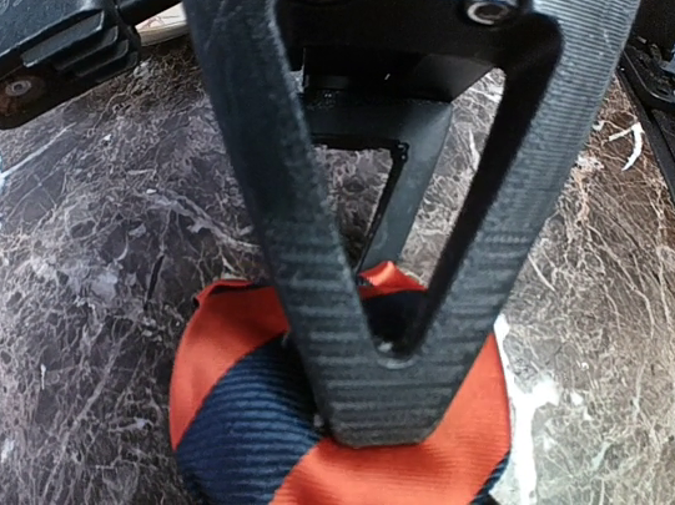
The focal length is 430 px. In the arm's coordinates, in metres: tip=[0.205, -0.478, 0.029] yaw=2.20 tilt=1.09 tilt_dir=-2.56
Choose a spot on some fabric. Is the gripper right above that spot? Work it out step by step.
Fabric: at (251, 445)
Spot straight below the gripper: (344, 434)
Offset right in the picture ≈ -0.017 m
Offset up in the picture ≈ -0.008 m
Picture right, in the arm's axes = (cos(yaw), sin(yaw)) = (cos(2.20), sin(2.20)) = (-0.589, 0.808)
Picture up, in the arm's axes = (-sin(yaw), cos(yaw)) = (-0.808, -0.589)
Move = offset right · picture right + offset up · picture up = -0.017 · (-0.589, 0.808) + (-0.008) · (-0.808, -0.589) = (0.016, -0.009) m
Goal = tip + move = (0.205, -0.478) + (0.016, -0.009) = (0.221, -0.487) m
Distance to move = √(0.016² + (-0.009)²) = 0.018 m
Lined up (within 0.02 m)? 0.018 < 0.02, so yes
